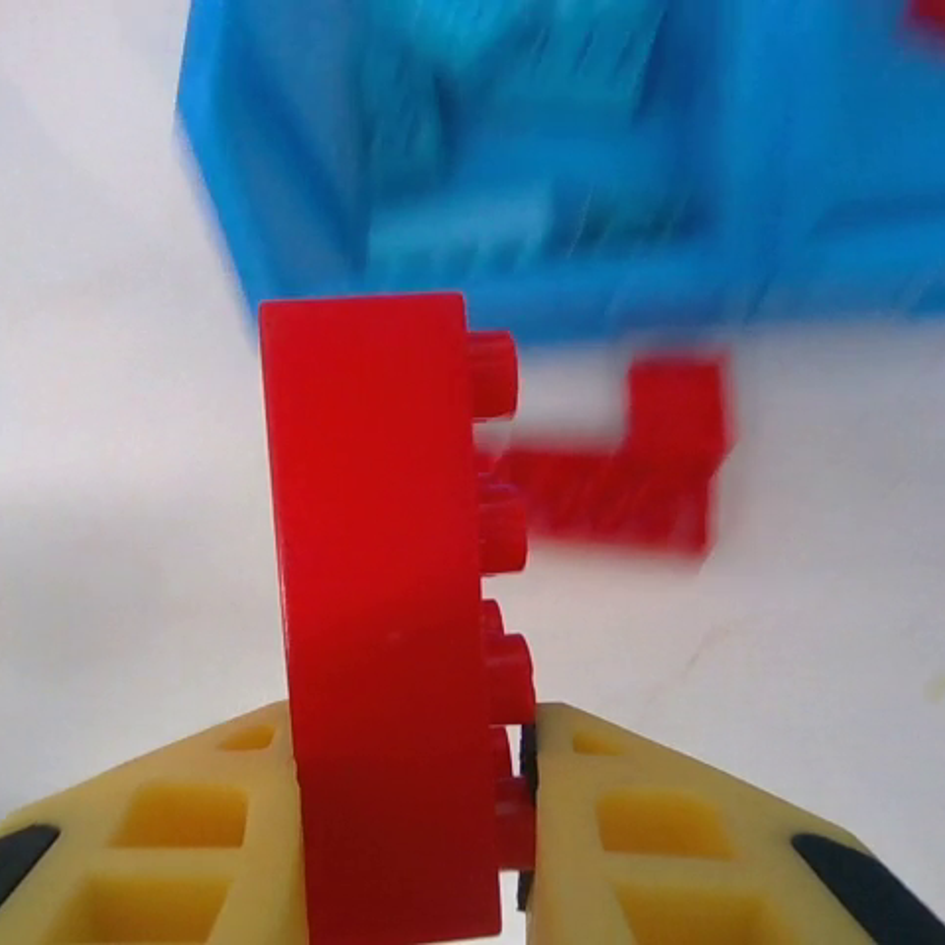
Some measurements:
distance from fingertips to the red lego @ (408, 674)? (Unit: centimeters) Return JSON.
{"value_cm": 2.4}
